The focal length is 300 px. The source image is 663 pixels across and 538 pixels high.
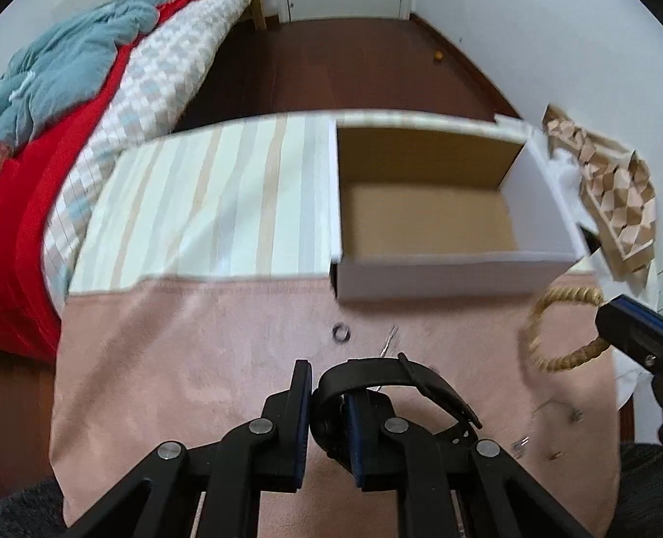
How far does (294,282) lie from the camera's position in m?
0.231

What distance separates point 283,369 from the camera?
0.202m

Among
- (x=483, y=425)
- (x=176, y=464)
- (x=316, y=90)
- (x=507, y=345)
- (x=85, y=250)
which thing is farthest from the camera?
(x=316, y=90)

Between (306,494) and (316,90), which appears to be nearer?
(306,494)

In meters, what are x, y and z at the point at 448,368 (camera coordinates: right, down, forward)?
(0.087, 0.072, 0.200)

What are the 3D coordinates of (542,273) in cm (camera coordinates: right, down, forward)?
(15.7, 0.0, 18.2)

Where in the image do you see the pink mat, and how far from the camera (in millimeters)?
(176, 349), 207 millimeters

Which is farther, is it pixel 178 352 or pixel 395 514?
pixel 178 352

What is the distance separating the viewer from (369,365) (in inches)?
4.22

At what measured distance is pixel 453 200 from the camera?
263mm

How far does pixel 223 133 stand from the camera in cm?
31.6

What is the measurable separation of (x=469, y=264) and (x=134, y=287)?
0.261 m

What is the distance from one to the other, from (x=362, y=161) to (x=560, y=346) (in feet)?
0.794

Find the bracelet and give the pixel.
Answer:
[561, 330]

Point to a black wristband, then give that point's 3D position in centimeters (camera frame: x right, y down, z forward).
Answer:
(370, 365), at (1.5, 3.6, 10.6)

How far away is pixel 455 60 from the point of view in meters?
1.272

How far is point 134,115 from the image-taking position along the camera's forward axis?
0.347 meters

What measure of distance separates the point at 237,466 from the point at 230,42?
2.162m

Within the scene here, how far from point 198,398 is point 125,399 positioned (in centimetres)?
7.2

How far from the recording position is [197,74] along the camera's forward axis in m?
0.466

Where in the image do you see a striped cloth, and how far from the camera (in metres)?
(206, 204), 0.262 metres

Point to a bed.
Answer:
(31, 155)
